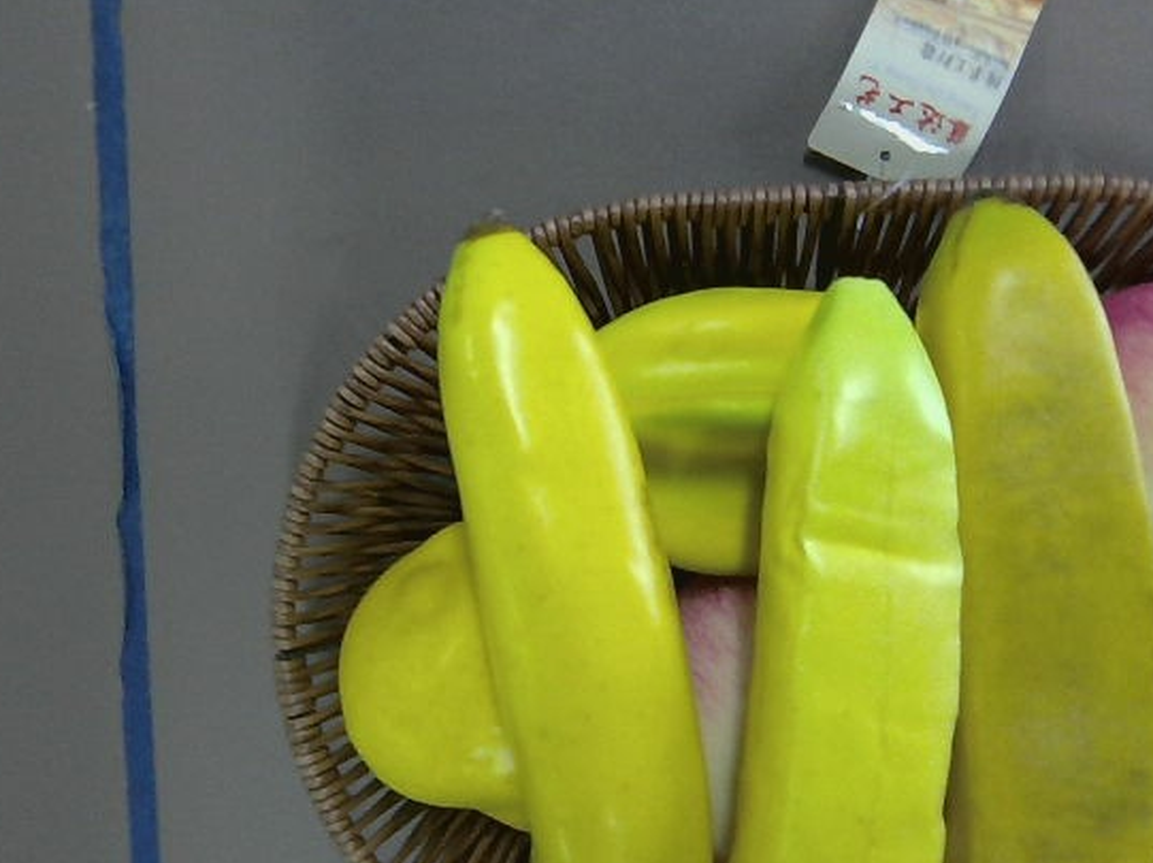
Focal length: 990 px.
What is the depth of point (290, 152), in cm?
29.9
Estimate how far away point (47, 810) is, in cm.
32.7
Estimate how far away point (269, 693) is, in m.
0.316
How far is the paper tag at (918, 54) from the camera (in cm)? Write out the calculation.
Real span ≈ 4.2 cm
Endpoints: (866, 29), (1004, 95)
Span in pixels = √((1004 − 866)² + (95 − 29)²) = 153 px
Distance from the camera = focal length × real span ÷ span in pixels = 990 × 4.2 ÷ 153 = 27.2 cm
